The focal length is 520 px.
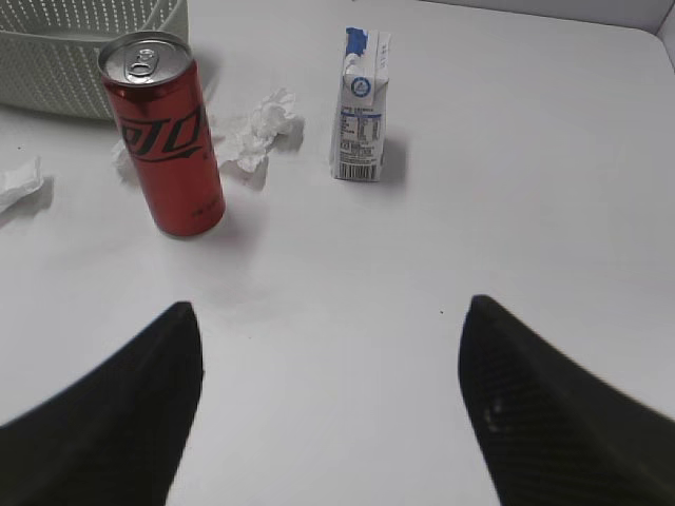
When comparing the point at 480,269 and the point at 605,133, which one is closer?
the point at 480,269

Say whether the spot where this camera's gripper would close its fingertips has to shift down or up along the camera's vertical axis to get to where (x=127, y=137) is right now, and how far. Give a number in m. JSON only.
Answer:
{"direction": "up", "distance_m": 0.085}

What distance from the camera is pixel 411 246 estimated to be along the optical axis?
15.64 inches

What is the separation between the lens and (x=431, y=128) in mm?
489

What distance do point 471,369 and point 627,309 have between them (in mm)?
311

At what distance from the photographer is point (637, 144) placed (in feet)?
1.595

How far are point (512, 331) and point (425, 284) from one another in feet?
0.911

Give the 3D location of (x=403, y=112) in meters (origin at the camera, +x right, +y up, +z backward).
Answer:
(0.062, 0.118, -0.503)

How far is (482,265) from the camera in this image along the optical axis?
0.389 m

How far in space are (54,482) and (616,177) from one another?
489 mm

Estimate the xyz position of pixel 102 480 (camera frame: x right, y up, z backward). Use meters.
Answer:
(-0.033, -0.034, -0.073)

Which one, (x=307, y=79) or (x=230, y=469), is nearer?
(x=230, y=469)

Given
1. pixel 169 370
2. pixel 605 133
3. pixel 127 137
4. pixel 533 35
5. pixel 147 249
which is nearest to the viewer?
pixel 169 370

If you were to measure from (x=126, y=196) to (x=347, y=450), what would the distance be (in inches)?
10.27

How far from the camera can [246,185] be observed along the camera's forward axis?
1.410 ft

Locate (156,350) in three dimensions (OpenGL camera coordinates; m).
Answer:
(-0.033, -0.021, -0.095)

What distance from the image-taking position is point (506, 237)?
0.407 metres

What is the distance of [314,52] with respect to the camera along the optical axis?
1.839 ft

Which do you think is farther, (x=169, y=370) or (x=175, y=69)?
(x=175, y=69)

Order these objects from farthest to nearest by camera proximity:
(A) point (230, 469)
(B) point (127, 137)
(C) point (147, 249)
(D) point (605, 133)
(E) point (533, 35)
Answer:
(E) point (533, 35) > (D) point (605, 133) > (C) point (147, 249) > (B) point (127, 137) > (A) point (230, 469)

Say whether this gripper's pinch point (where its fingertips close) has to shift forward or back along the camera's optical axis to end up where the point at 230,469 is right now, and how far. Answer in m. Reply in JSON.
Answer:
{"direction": "forward", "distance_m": 0.168}

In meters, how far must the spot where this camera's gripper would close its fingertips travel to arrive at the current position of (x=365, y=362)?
0.222

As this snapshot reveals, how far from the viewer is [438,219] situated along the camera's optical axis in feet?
1.364

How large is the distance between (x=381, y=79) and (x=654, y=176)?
0.892 ft

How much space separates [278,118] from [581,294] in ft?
0.895

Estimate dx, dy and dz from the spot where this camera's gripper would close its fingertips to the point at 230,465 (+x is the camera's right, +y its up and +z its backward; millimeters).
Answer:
(-60, -104, -170)

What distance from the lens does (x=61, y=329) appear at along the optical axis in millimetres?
339
